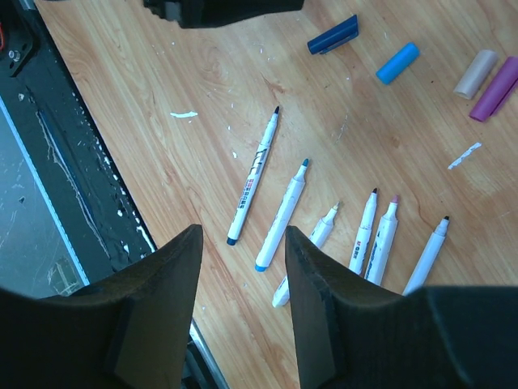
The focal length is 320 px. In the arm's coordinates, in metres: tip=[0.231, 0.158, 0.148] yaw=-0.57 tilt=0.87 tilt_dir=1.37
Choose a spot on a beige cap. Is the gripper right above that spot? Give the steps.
Beige cap: at (486, 58)
Spot straight below the gripper: (310, 204)
Error right in the picture ~ 0.121 m
Error up in the picture ~ 0.105 m
Picture right, in the arm's axes = (cos(yaw), sin(yaw)) = (cos(-0.57), sin(-0.57)) = (0.842, -0.540)
Picture up, in the arm's axes = (-sin(yaw), cos(yaw)) = (0.540, 0.842)
Move = error right * picture right + error up * picture up = 0.121 * (0.842, -0.540) + 0.105 * (0.540, 0.842) = (0.159, 0.023) m
Target = tip + move = (0.231, 0.158) + (0.159, 0.023) = (0.390, 0.181) m
Length of the move = sqrt(0.159**2 + 0.023**2) = 0.161 m
Lined up (within 0.02 m)? 0.161 >= 0.02, so no
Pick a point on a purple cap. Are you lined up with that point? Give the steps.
Purple cap: at (504, 83)
Spot straight below the gripper: (310, 204)
Error right in the picture ~ 0.132 m
Error up in the picture ~ 0.088 m
Picture right, in the arm's axes = (cos(yaw), sin(yaw)) = (cos(-0.57), sin(-0.57)) = (0.842, -0.540)
Picture up, in the arm's axes = (-sin(yaw), cos(yaw)) = (0.540, 0.842)
Move = error right * picture right + error up * picture up = 0.132 * (0.842, -0.540) + 0.088 * (0.540, 0.842) = (0.159, 0.003) m
Target = tip + move = (0.231, 0.158) + (0.159, 0.003) = (0.390, 0.161) m
Length of the move = sqrt(0.159**2 + 0.003**2) = 0.159 m
Lined up (within 0.02 m)? 0.159 >= 0.02, so no
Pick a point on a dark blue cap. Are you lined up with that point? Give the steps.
Dark blue cap: at (342, 32)
Spot straight below the gripper: (310, 204)
Error right in the picture ~ 0.028 m
Error up in the picture ~ 0.137 m
Picture right, in the arm's axes = (cos(yaw), sin(yaw)) = (cos(-0.57), sin(-0.57)) = (0.842, -0.540)
Picture up, in the arm's axes = (-sin(yaw), cos(yaw)) = (0.540, 0.842)
Move = error right * picture right + error up * picture up = 0.028 * (0.842, -0.540) + 0.137 * (0.540, 0.842) = (0.098, 0.100) m
Target = tip + move = (0.231, 0.158) + (0.098, 0.100) = (0.329, 0.258) m
Length of the move = sqrt(0.098**2 + 0.100**2) = 0.140 m
Lined up (within 0.02 m)? 0.140 >= 0.02, so no
